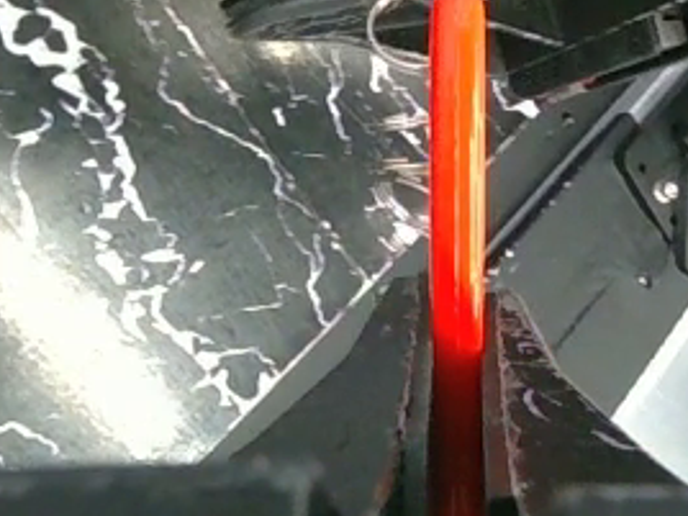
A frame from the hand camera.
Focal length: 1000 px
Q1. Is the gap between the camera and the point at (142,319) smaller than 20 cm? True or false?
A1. False

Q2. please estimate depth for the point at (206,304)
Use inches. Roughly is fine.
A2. Estimated at 18 in.

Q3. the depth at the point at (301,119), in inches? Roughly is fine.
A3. The point at (301,119) sits about 18 in away.

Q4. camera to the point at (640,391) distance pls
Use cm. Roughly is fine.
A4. Roughly 57 cm.

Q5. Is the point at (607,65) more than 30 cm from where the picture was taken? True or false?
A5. False

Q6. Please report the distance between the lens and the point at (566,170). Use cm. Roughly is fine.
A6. About 55 cm from the camera.

